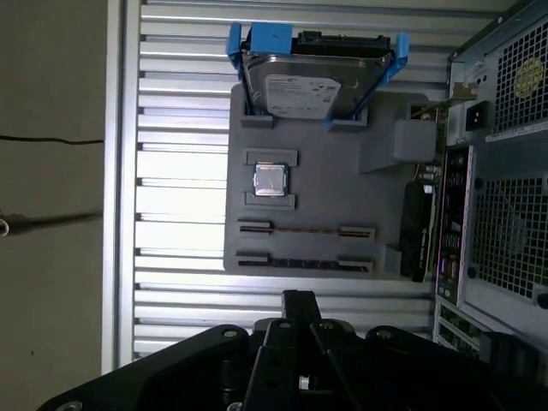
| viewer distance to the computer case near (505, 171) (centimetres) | 27 |
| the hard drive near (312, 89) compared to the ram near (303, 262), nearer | hard drive |
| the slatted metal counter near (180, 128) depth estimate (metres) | 0.37 |
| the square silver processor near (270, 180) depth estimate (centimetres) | 36 |
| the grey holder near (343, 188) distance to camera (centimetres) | 37 |
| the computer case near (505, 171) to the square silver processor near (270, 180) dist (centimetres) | 21 |
